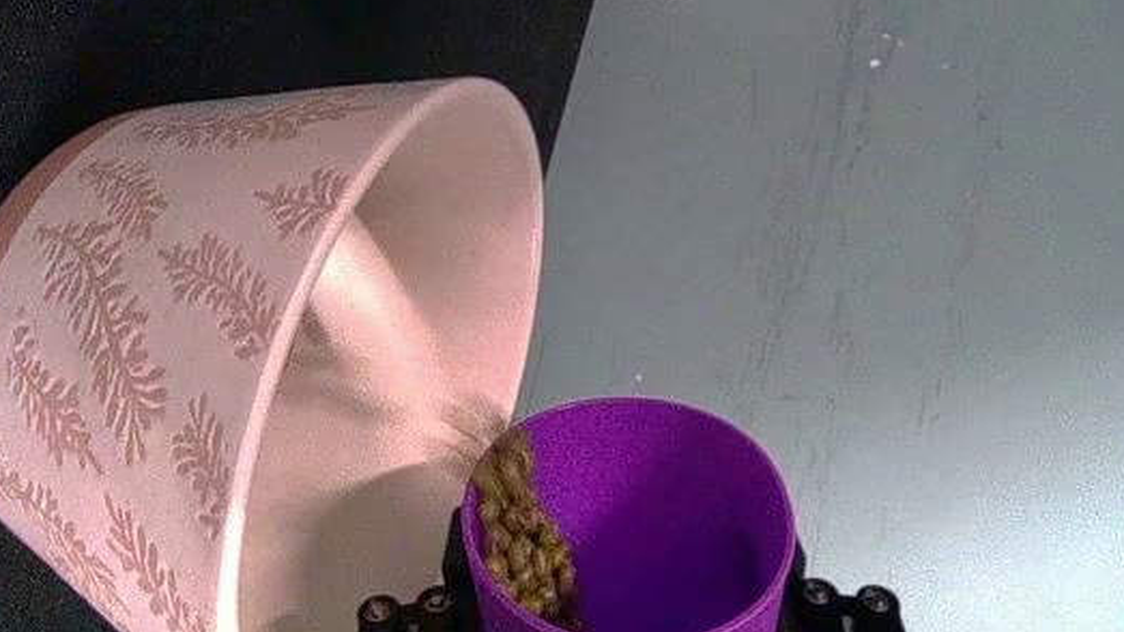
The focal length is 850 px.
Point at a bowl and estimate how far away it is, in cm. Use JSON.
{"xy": [198, 332], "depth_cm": 12.4}
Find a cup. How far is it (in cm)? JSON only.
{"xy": [647, 555], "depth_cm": 16.7}
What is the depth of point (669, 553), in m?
0.17
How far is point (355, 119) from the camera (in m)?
0.14
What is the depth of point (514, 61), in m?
0.40
